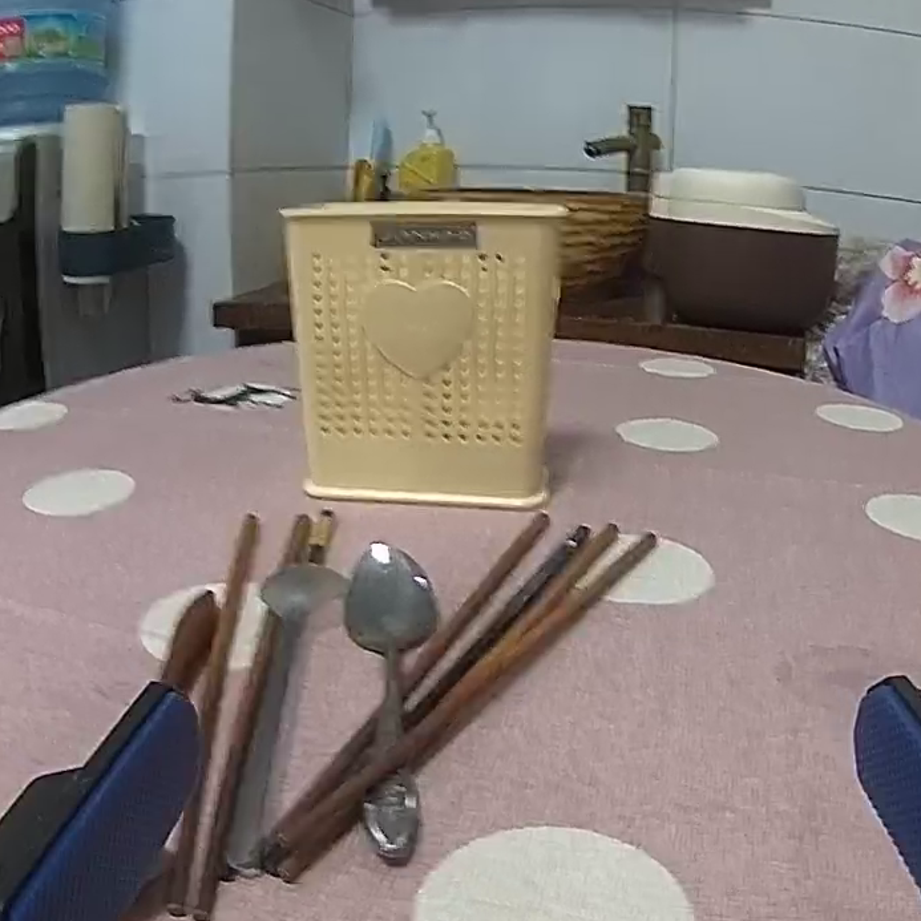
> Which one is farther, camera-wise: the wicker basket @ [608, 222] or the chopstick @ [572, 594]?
The wicker basket
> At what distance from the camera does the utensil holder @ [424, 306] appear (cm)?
Around 39.7 centimetres
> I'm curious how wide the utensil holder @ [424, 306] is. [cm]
Around 13.1 centimetres
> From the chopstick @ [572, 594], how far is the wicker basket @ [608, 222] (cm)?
Around 77.2 centimetres
